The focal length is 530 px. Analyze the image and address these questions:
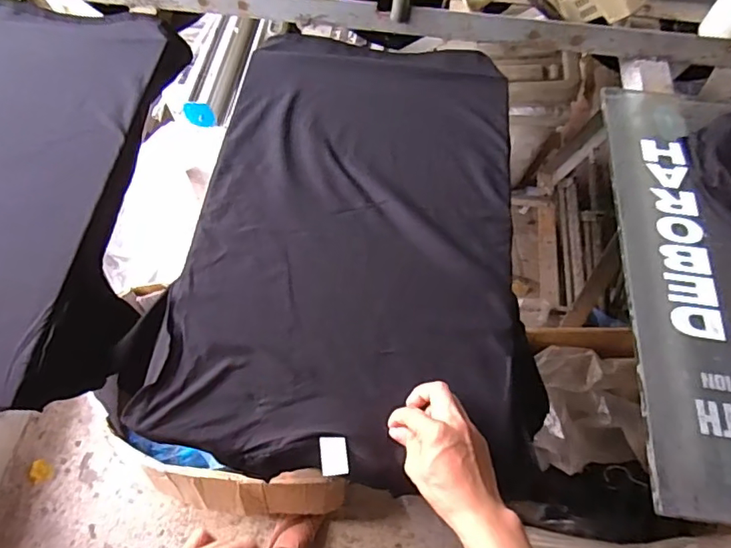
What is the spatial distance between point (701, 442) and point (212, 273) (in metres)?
0.580

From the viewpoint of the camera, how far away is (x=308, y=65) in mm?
820

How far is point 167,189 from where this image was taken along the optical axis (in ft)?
4.870

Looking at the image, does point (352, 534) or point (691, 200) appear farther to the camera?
point (352, 534)

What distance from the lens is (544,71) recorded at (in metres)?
1.476

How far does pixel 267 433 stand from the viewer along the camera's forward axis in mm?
554

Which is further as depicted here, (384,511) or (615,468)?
(384,511)

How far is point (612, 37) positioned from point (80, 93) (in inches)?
32.65

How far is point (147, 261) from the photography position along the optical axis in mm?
1517

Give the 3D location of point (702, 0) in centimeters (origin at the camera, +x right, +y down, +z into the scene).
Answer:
(55.1, -45.0, 92.7)

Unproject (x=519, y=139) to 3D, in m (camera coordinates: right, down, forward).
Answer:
(0.430, -0.379, 1.543)

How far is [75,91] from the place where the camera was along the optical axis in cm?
77.5

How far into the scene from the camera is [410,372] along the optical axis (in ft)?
1.958

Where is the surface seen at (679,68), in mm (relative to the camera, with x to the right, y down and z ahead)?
(583, -384, 1047)

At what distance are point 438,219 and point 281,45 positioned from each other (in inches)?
15.76

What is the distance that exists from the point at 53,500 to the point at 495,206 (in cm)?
128.5

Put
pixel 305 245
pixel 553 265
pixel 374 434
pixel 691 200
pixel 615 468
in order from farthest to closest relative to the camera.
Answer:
pixel 553 265, pixel 615 468, pixel 691 200, pixel 305 245, pixel 374 434

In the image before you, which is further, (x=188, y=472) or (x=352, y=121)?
(x=188, y=472)

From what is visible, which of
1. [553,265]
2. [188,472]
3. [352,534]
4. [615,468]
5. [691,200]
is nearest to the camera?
[691,200]

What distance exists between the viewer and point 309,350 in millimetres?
606

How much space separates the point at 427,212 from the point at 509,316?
0.548 ft

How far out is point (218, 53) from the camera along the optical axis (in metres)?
1.429

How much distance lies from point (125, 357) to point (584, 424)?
38.52 inches
